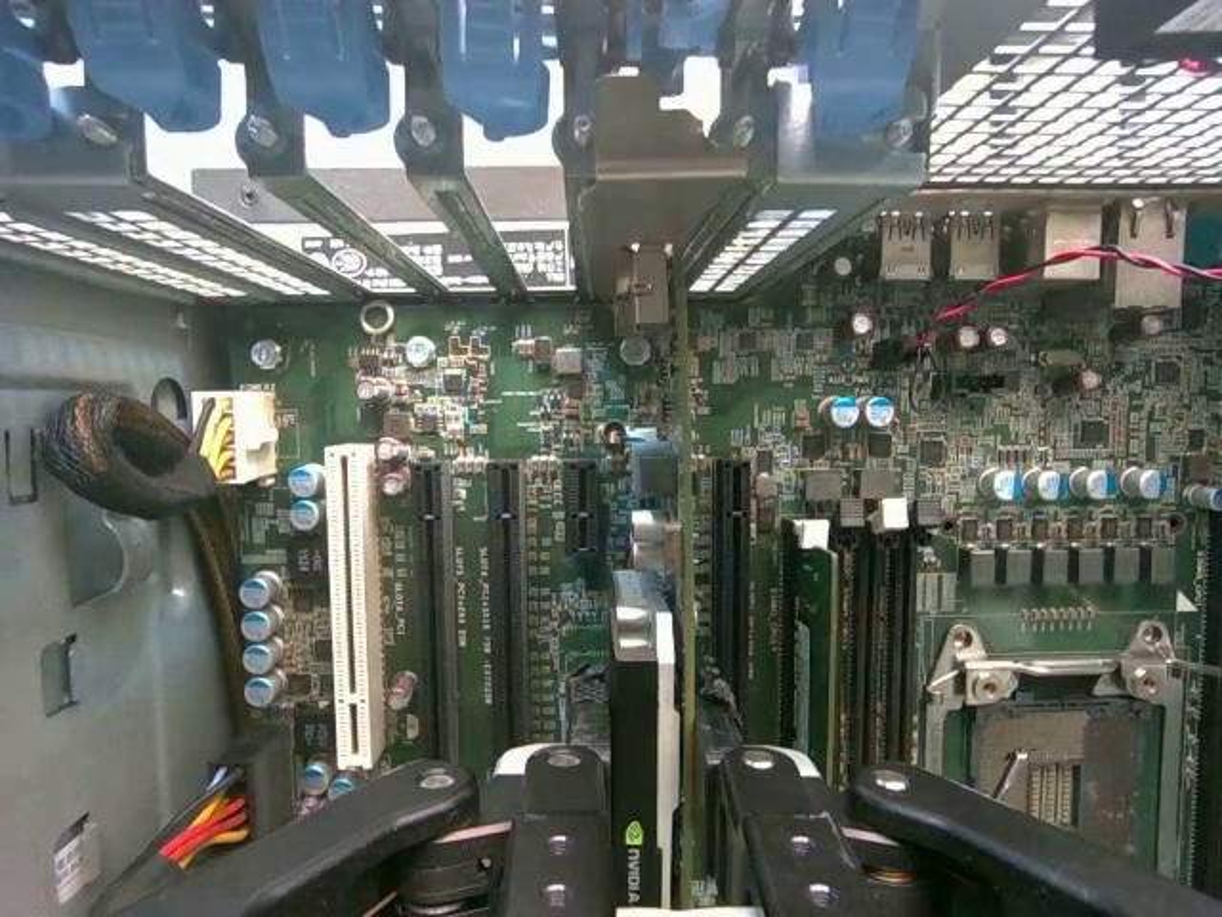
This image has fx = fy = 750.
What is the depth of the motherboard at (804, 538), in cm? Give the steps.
True span ≈ 27.5 cm
Edge pixels: (241, 495), (1206, 570)
Span in the image = √((1206 - 241)² + (570 - 495)²) = 968 px
Depth = focal length · true span / span in the image = 750 · 27.5 / 968 = 21.3 cm
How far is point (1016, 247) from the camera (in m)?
0.192
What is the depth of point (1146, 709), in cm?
21.5
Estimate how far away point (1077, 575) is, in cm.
20.8
